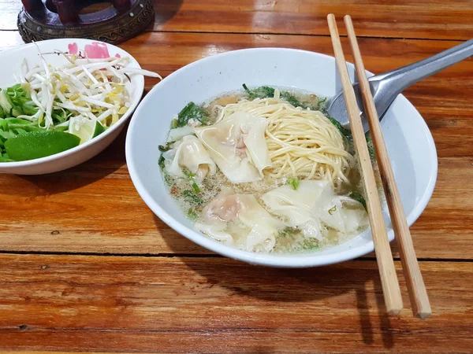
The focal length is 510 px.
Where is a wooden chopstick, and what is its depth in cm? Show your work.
Location: (391, 189)
Edges: (346, 17), (424, 317)
Apparent size = sqrt((424 - 346)**2 + (317 - 17)**2) = 310 px
True size ~ 16.5 cm
Depth = focal length * true size / apparent size = 510 * 16.5 / 310 = 27.1 cm
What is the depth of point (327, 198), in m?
0.345
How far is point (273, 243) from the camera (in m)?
0.321
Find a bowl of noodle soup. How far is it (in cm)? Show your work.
Location: (267, 159)
Edges: (128, 133), (430, 189)
Apparent size = sqrt((430 - 128)**2 + (189 - 133)**2) = 307 px
True size ~ 22.4 cm
Depth = focal length * true size / apparent size = 510 * 22.4 / 307 = 37.2 cm
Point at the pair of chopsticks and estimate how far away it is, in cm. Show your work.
Location: (372, 189)
Edges: (332, 14), (417, 316)
Apparent size = sqrt((417 - 332)**2 + (316 - 14)**2) = 314 px
True size ~ 16.7 cm
Depth = focal length * true size / apparent size = 510 * 16.7 / 314 = 27.1 cm
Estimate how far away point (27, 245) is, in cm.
33.8
